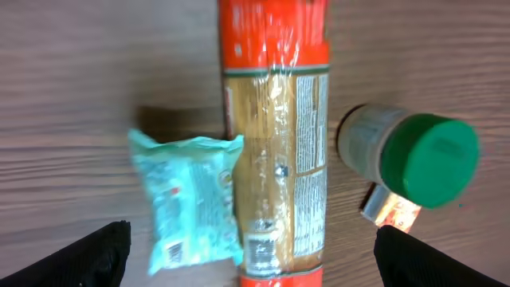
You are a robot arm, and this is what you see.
I'm aiming for the green cap located at (431, 150): left or right from here? Answer: From what I can see, right.
Measured only along the gripper's pointing direction, how far away from the fingertips is the green-lidded jar located at (411, 151)? Answer: 8.1 centimeters in the pointing direction.
Determine the axial distance between the fingertips and the green cap located at (431, 150). Answer: Something like 8.3 centimeters.
Does aligning the hand with the green-lidded jar located at (411, 151) involve moving right? Yes or no? Answer: yes
